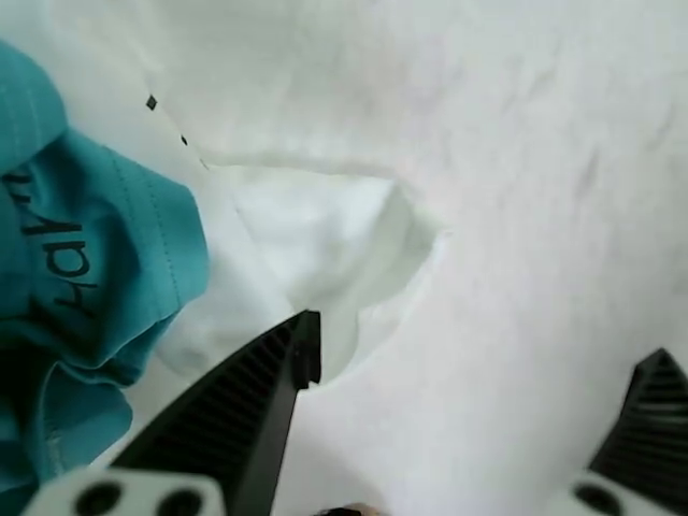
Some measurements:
(1) Depth reading at the point at (426, 397)?
Solution: 21.9 centimeters.
(2) Depth reading at the point at (272, 415)?
Solution: 9.8 centimeters.
(3) Depth reading at the teal shirt seen at (74, 259)?
Solution: 16.1 centimeters.
(4) Depth reading at the white shirt seen at (312, 247)?
Solution: 18.3 centimeters.
(5) Depth reading at the point at (335, 32)?
Solution: 15.9 centimeters.
(6) Depth reading at the point at (67, 370)?
Solution: 17.4 centimeters.
(7) I'd like the distance from the camera to the point at (402, 447).
Solution: 23.1 centimeters.
(8) Compute the depth of the point at (421, 413) in camera coordinates.
Solution: 22.2 centimeters.
